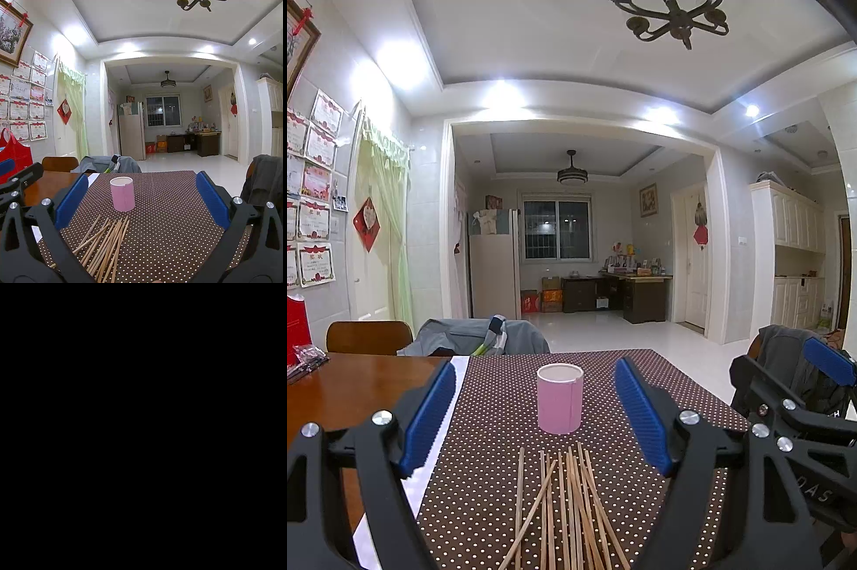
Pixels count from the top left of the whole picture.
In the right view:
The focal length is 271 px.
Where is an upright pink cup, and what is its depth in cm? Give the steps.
Position in the image: (559, 399)
Edges: (536, 397), (583, 399)
Span in pixels = sqrt((583 - 536)^2 + (399 - 397)^2) = 47 px
Real span ≈ 7.7 cm
Depth = focal length * real span / span in pixels = 271 * 7.7 / 47 = 44.4 cm
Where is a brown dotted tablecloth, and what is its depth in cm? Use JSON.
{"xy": [497, 394], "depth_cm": 57.6}
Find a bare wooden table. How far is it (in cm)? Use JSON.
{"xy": [325, 403], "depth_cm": 44.5}
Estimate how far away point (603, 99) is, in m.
2.010
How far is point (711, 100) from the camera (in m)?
1.717
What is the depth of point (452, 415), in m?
0.478
